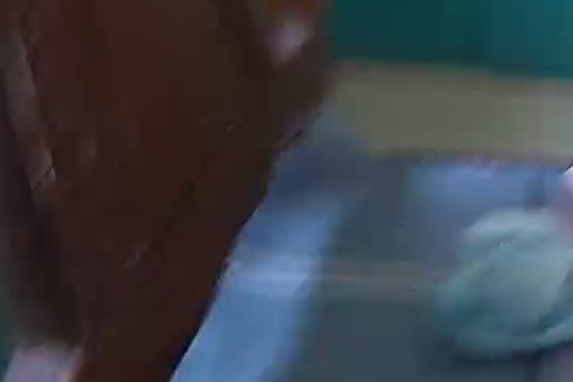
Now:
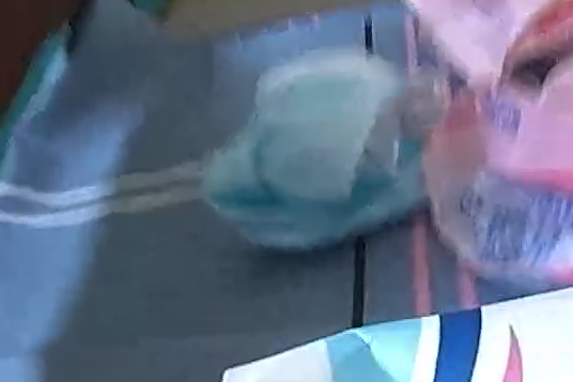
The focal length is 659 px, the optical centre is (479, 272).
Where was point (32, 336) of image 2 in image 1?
[255, 372]
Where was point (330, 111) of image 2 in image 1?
[539, 262]
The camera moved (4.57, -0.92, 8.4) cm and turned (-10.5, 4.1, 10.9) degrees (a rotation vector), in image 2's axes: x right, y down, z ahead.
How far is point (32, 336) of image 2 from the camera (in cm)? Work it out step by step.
Same point in image 1: (255, 372)
Lens distortion: too large to triangulate
Depth ≈ 19.9 cm
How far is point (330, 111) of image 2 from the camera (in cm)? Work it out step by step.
Same point in image 1: (539, 262)
Lens distortion: too large to triangulate
Depth ≈ 19.6 cm
